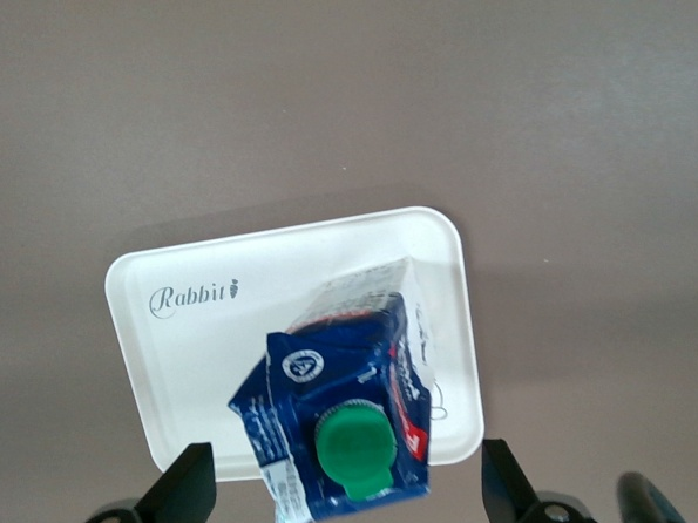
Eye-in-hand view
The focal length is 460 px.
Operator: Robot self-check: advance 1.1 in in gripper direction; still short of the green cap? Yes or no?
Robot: no
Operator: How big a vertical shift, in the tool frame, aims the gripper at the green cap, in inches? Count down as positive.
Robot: 0.3
